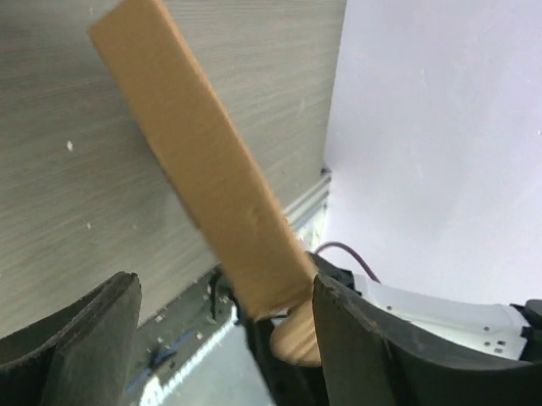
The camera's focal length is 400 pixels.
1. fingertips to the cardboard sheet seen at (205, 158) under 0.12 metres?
Yes.
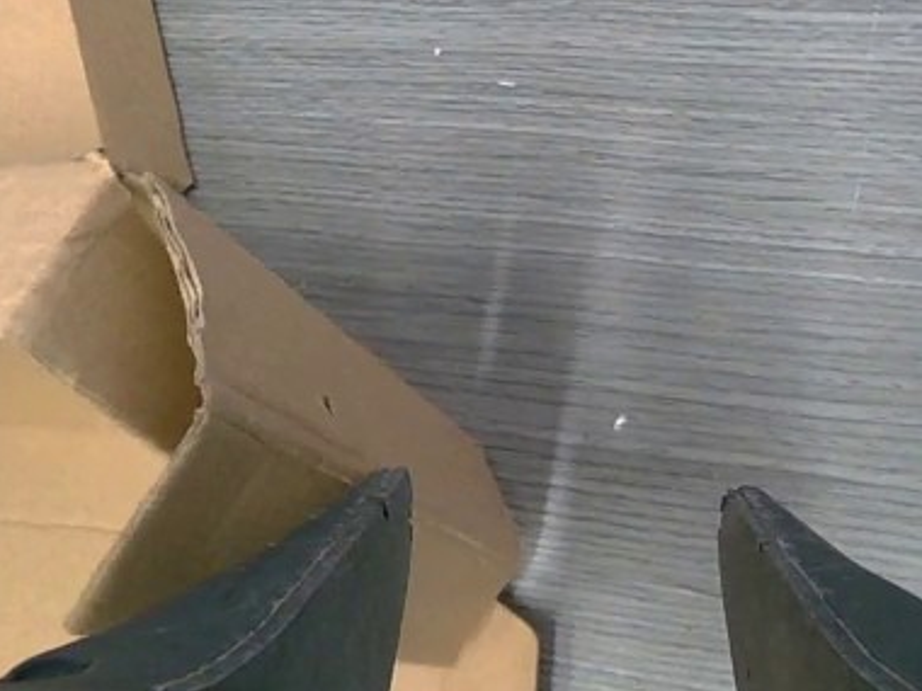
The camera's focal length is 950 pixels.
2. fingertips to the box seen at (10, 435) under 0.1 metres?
No.
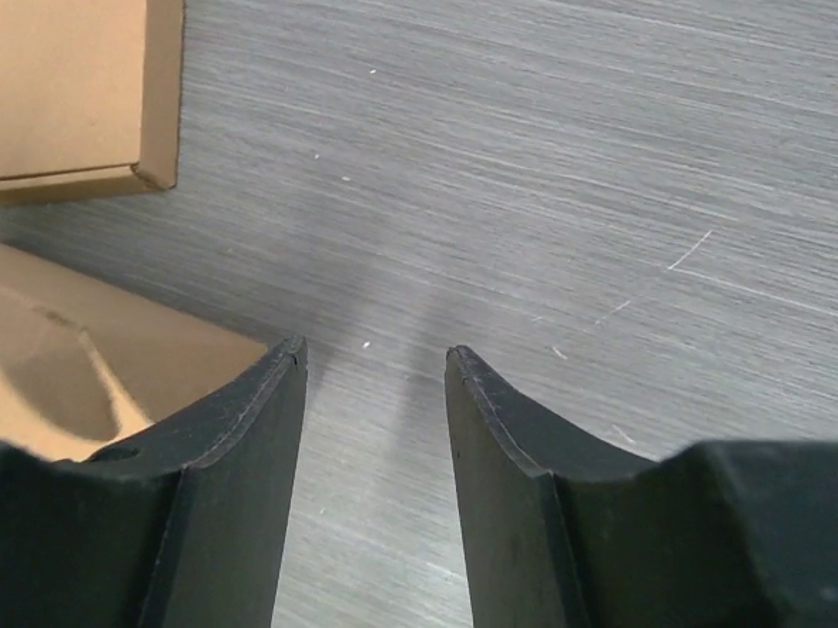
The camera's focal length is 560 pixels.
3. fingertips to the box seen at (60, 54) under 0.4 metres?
Yes.
